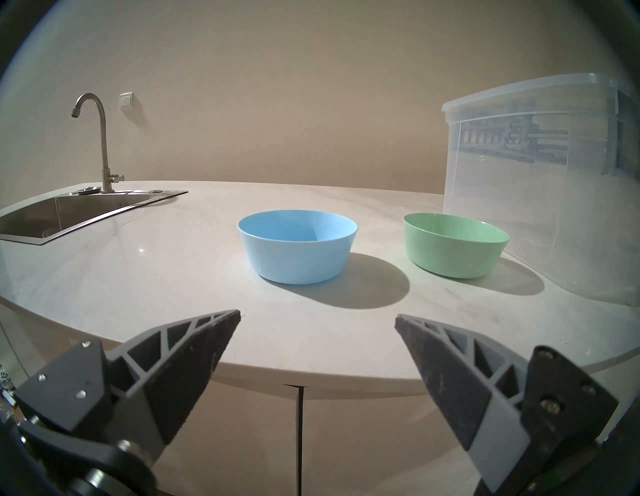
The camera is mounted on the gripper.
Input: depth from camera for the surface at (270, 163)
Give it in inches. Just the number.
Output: 44.9
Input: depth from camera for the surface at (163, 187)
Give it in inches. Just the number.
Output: 29.9
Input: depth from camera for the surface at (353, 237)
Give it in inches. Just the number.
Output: 8.8
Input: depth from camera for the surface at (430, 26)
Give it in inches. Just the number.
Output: 35.1
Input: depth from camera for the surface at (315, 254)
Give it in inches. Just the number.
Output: 7.9
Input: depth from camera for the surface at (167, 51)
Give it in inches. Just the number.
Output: 37.1
